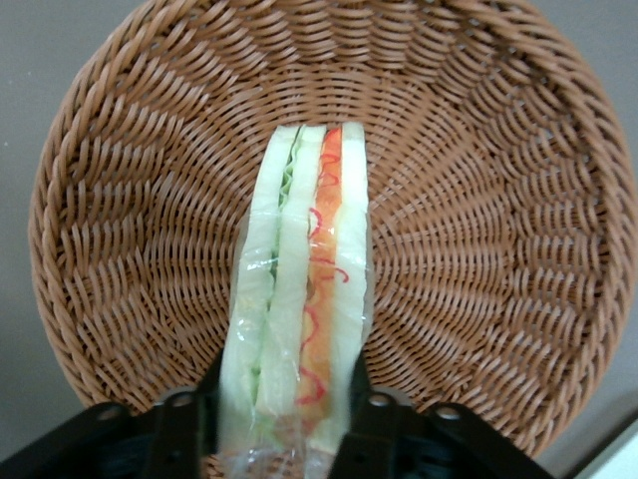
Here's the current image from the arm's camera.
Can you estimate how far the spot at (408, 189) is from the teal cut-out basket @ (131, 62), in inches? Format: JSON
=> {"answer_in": null}
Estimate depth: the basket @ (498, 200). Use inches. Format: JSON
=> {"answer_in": 8.8}
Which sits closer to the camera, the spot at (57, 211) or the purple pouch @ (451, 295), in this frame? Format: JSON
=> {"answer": null}
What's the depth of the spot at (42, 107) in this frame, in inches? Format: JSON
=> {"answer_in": 8.9}
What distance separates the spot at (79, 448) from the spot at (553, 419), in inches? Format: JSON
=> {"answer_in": 8.4}
